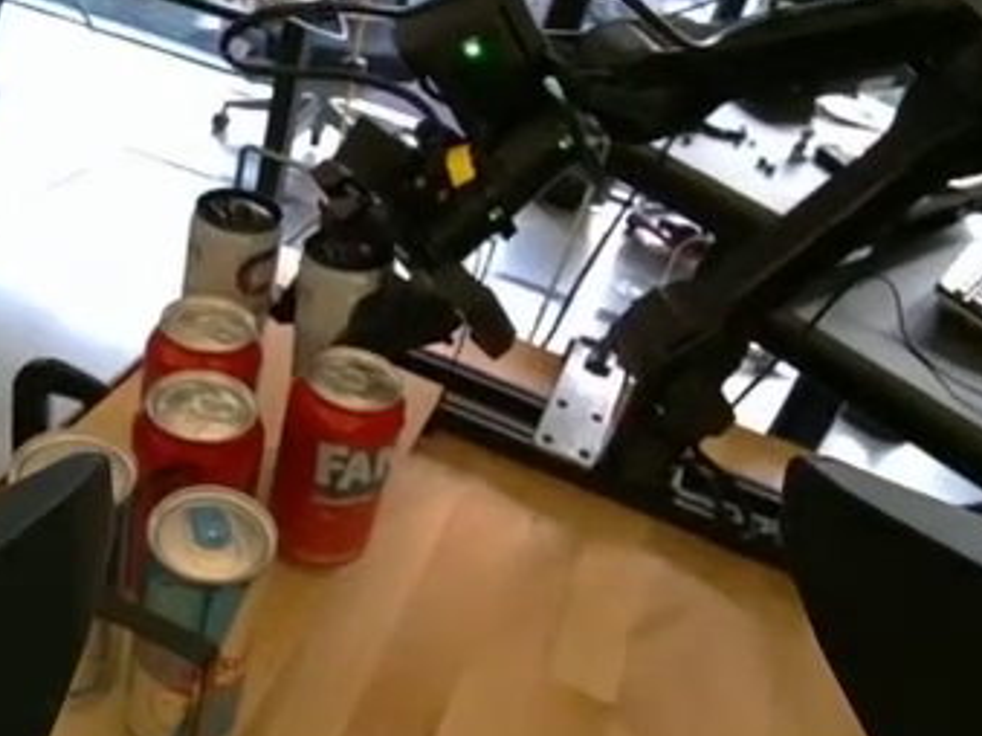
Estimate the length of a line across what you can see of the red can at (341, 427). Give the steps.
Actual size ≈ 12.8 cm
Opposite edges: (302, 563), (363, 351)
Size in the image = √((363 − 302)² + (563 − 351)²) = 221 px
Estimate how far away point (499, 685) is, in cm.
56.1
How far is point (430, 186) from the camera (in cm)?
54.2
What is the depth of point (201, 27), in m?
3.87
